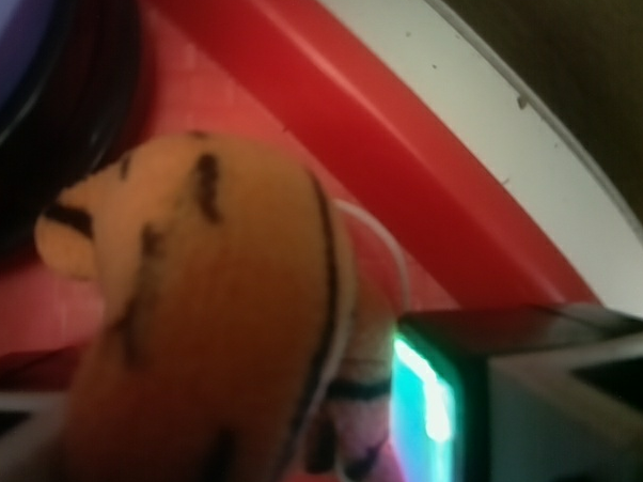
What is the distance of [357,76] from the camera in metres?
0.062

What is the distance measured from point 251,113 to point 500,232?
56 mm

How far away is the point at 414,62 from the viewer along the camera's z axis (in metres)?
0.088

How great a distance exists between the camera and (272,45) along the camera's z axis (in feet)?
0.208

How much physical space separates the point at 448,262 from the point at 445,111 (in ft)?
0.129

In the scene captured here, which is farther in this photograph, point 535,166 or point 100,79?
point 535,166

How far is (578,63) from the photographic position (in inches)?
3.84

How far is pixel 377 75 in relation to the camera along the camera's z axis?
6.3 centimetres

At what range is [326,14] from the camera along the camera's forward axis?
0.203ft

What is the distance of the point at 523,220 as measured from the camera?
6.9 cm

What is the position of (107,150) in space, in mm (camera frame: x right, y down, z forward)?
(-41, -18, 64)

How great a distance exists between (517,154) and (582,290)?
0.040 metres

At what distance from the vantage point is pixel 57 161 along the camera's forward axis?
2.27 inches

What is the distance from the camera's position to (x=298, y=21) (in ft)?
0.199

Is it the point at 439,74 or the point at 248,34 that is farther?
the point at 439,74

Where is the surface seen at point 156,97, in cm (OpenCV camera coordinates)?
(-3.4, -3.0, 7.0)

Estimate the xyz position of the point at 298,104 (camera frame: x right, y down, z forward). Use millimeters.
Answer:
(-4, -27, 70)

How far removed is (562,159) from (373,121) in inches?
2.68
